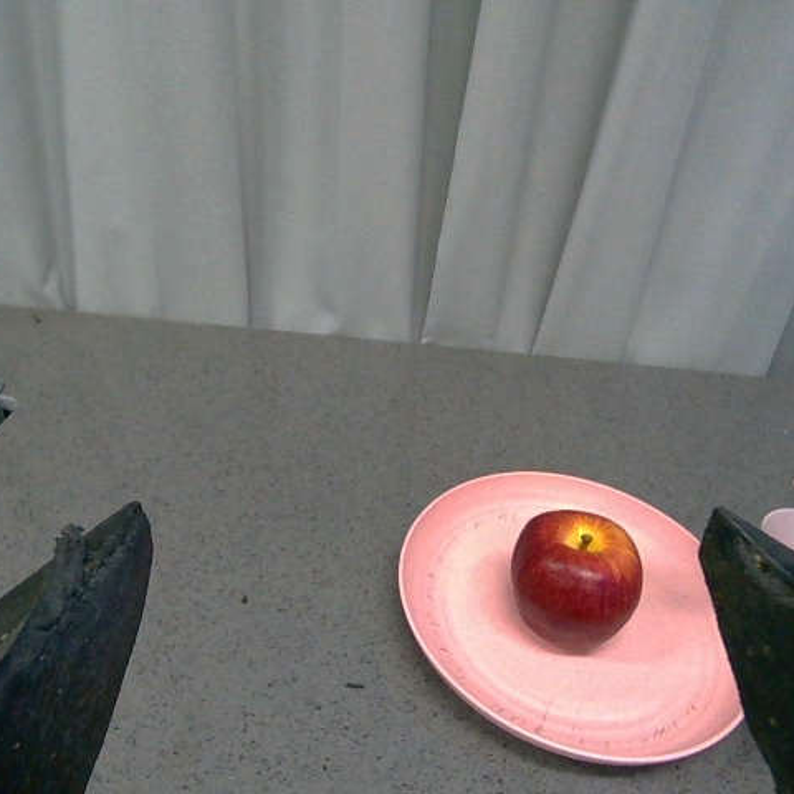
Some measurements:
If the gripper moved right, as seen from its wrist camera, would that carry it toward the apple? yes
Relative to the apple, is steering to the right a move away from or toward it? toward
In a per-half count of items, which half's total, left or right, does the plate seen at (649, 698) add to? right
